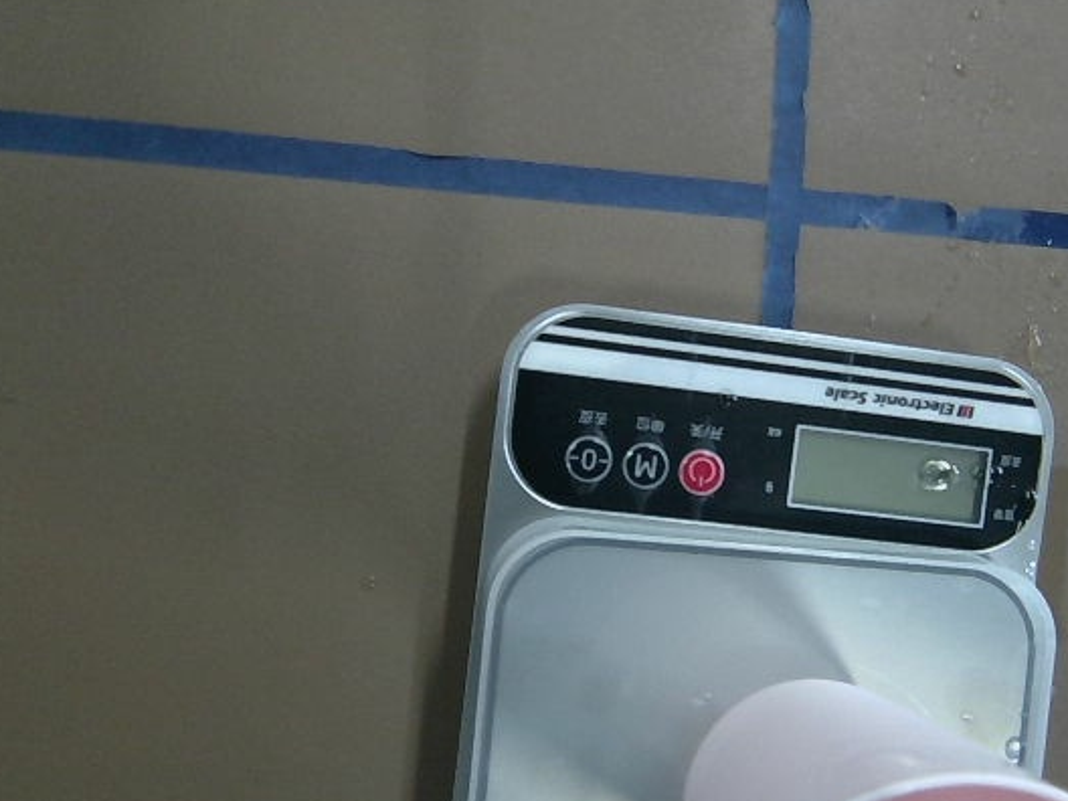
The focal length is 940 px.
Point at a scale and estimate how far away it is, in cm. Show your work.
Position in the image: (735, 510)
Opposite edges: (477, 620), (1047, 685)
Span in the image = √((1047 - 477)² + (685 - 620)²) = 574 px
Real span ≈ 14.5 cm
Depth = focal length × real span / span in the image = 940 × 14.5 / 574 = 23.7 cm
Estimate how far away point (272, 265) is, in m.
0.242
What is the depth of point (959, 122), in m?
0.266
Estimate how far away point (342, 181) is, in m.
0.244
